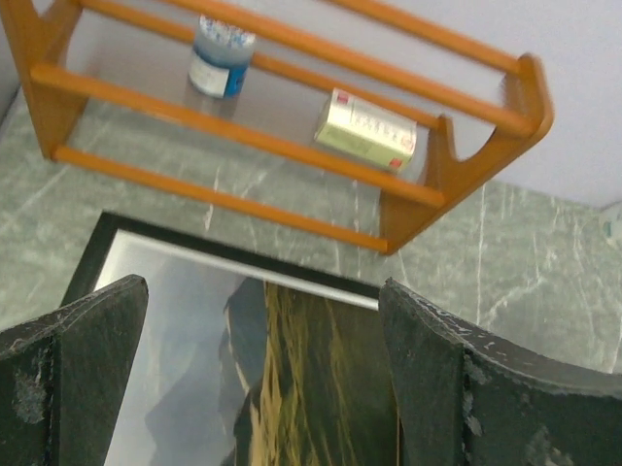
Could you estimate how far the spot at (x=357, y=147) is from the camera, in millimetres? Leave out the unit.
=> 491
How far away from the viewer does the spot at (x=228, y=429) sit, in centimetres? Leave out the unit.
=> 45.6
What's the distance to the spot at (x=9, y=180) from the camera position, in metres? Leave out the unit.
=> 0.491
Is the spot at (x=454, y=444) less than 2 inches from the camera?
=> no
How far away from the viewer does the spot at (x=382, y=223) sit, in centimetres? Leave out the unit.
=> 65.7
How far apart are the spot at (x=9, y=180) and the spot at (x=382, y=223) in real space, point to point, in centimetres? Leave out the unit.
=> 51.4
